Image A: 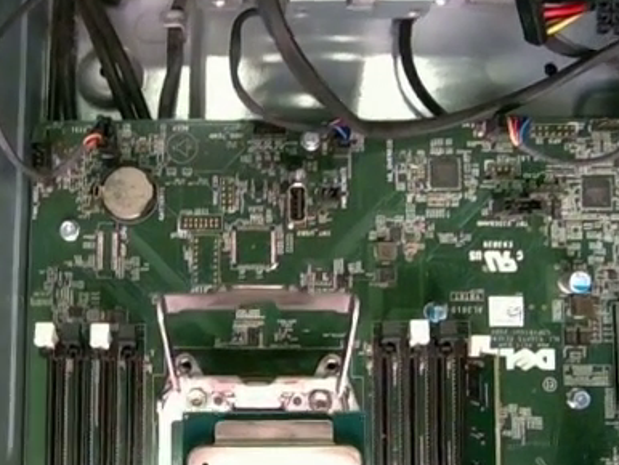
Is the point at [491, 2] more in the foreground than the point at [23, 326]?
No.
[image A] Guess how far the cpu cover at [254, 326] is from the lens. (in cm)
24.2 centimeters.
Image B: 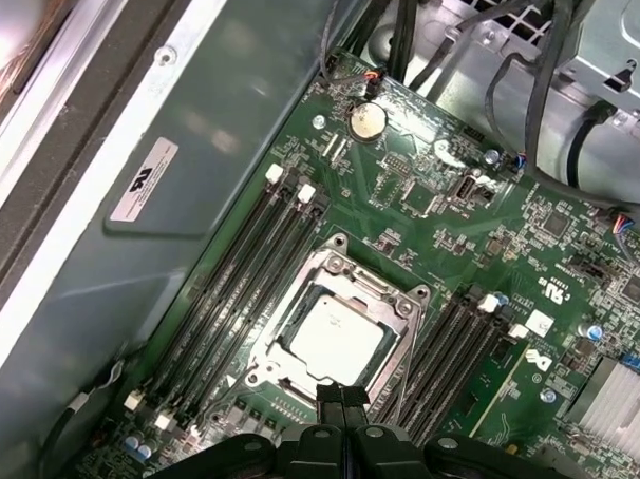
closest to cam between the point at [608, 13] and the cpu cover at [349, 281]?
The point at [608, 13].
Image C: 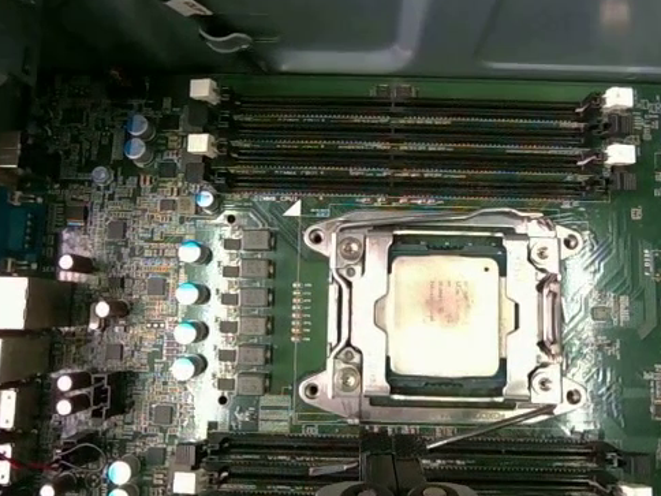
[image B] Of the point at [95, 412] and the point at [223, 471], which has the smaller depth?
The point at [223, 471].
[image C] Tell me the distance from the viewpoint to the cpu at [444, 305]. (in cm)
18.8 centimeters.
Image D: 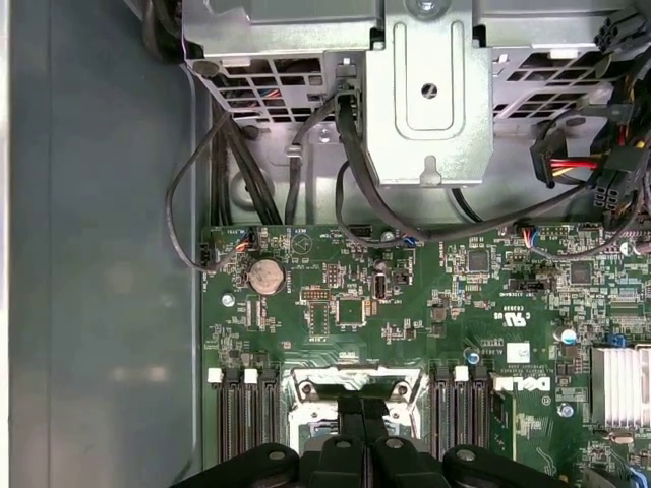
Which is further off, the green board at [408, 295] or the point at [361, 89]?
The green board at [408, 295].
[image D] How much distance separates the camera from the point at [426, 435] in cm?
23.0 centimeters.
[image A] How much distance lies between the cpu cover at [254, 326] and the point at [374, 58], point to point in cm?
12.2 centimeters.
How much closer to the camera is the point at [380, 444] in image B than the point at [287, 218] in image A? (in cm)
14.5 centimeters.
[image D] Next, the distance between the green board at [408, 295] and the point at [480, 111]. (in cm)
11.4 centimeters.
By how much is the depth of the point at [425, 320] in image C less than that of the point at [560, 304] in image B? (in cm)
5.1 centimeters.
